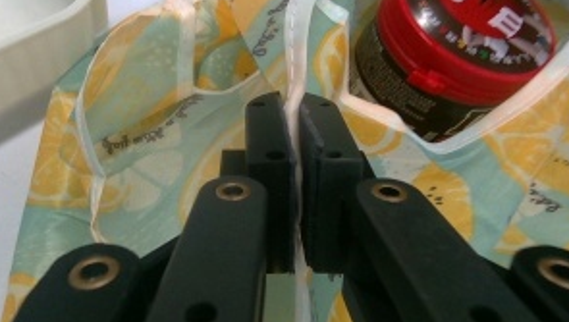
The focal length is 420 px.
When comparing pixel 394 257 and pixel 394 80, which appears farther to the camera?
pixel 394 80

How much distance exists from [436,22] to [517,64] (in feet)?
0.104

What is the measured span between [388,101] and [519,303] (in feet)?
0.401

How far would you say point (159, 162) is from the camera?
0.486ft

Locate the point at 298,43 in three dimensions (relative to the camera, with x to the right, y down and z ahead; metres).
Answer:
(0.004, -0.035, 0.125)

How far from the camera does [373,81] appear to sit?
0.170m

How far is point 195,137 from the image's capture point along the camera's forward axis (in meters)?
0.151

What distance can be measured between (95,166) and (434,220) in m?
0.112

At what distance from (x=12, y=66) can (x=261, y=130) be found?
116 mm

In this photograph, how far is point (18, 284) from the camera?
0.414ft

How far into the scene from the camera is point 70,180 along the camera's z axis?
14.7 centimetres

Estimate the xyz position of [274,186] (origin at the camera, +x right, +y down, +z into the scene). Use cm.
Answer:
(-0.2, 0.5, 8.6)

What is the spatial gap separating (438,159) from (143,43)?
0.112m

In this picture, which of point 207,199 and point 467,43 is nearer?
point 207,199

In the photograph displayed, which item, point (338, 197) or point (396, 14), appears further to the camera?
point (396, 14)

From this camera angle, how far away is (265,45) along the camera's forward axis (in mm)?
134

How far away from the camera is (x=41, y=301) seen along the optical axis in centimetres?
5.4

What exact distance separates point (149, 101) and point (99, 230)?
4.8 cm

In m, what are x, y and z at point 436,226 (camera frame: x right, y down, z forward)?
(0.024, 0.010, 0.069)

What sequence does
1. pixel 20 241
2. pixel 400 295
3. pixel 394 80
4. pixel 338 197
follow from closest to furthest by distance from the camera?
pixel 400 295
pixel 338 197
pixel 20 241
pixel 394 80

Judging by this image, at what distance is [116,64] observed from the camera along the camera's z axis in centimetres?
13.8

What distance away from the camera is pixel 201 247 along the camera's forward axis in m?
0.063

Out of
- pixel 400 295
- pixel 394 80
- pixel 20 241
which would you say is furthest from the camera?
pixel 394 80
